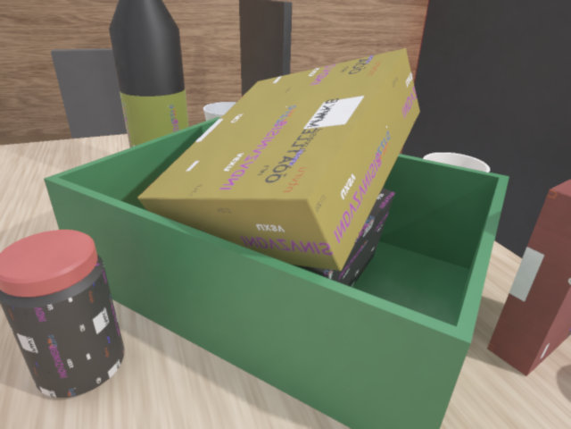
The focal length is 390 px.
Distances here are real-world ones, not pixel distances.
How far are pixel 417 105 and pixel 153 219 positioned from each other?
264 mm

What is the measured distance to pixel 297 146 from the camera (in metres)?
0.29

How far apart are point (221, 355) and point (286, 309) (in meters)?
0.10

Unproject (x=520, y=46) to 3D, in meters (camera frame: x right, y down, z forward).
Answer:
(0.473, -0.337, 0.792)

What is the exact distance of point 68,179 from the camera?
385 millimetres

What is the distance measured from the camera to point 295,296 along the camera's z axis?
26.2cm

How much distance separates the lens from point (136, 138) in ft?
1.81

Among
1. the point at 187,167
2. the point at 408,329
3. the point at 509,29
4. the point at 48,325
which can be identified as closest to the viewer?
the point at 408,329

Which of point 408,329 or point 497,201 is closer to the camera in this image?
point 408,329

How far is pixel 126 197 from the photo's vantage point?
17.83 inches

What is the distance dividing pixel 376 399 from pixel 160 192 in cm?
22.5

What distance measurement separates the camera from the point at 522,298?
31.9 centimetres

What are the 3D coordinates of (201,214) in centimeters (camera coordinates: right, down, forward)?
(-6.5, 0.0, 30.2)

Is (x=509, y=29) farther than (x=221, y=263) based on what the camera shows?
Yes

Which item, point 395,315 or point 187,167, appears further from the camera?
point 187,167

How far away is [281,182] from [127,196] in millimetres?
266

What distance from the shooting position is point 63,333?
27.2 cm

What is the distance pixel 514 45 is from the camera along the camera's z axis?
804 millimetres

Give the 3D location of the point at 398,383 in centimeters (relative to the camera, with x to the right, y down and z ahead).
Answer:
(7.1, 10.6, 24.8)

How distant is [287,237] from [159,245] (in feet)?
0.38

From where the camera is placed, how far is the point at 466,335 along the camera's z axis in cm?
21.3

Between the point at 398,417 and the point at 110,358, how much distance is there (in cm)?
22.0

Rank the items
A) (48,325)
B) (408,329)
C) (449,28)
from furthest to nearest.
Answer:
1. (449,28)
2. (48,325)
3. (408,329)
